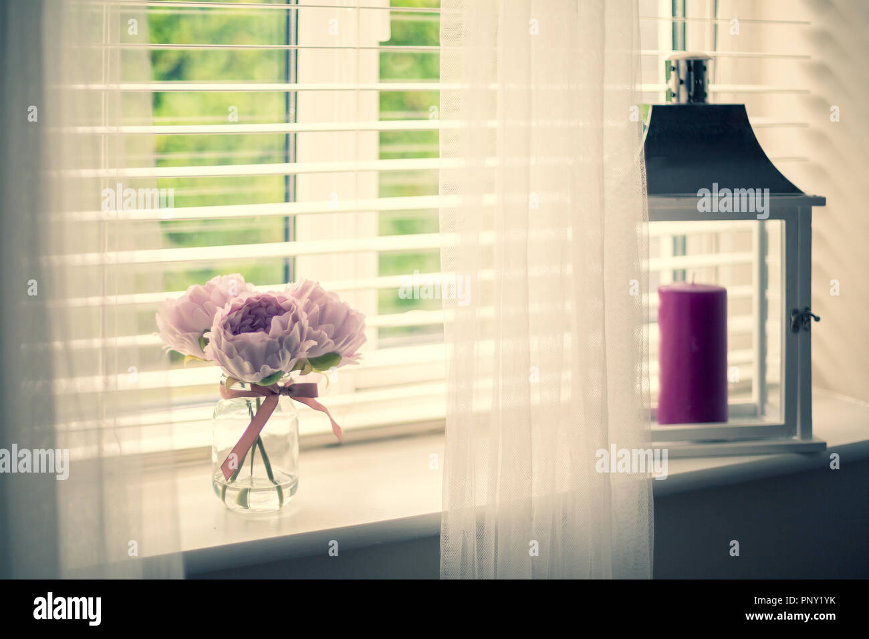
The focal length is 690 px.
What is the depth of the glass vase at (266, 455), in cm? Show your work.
Opposite edges: (254, 397), (254, 515)
Actual size ~ 14.2 cm
Size in the image = 515 - 397 = 118 px
Distance = focal length * actual size / size in the image = 690 * 14.2 / 118 = 83.0 cm
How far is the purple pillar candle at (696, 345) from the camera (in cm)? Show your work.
Opposite edges: (691, 283), (690, 424)
Actual size ~ 19.6 cm
Size in the image = sqrt((691 - 690)**2 + (424 - 283)**2) = 141 px
Distance = focal length * actual size / size in the image = 690 * 19.6 / 141 = 95.9 cm
